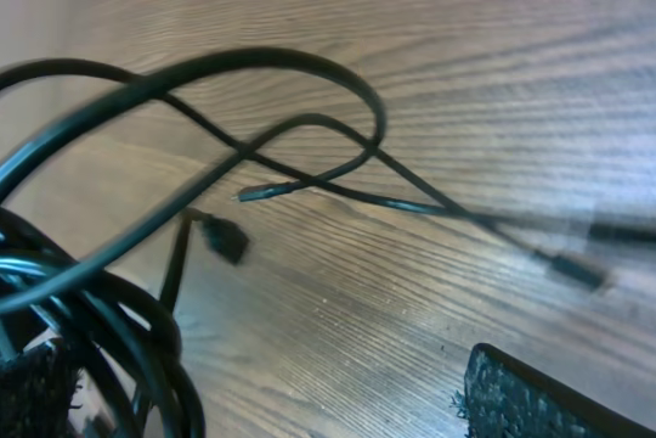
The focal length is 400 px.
Depth-wise, along the approach, the small plug near [226, 237] lies in front of the fingers by 28 cm.
Taken left-right from the claw, the small plug near [226, 237] is located 5 cm left.
